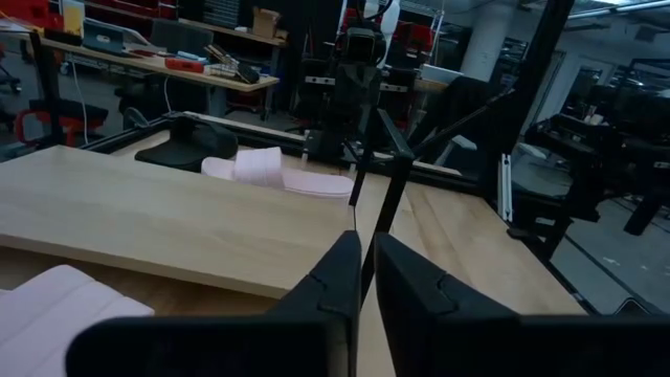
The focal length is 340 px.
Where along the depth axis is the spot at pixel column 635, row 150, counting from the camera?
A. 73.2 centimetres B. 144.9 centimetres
A. 73.2 centimetres
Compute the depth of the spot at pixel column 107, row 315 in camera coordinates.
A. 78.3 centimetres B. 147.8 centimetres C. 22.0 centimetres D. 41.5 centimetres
C. 22.0 centimetres
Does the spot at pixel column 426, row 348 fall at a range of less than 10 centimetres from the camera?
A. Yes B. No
A. Yes
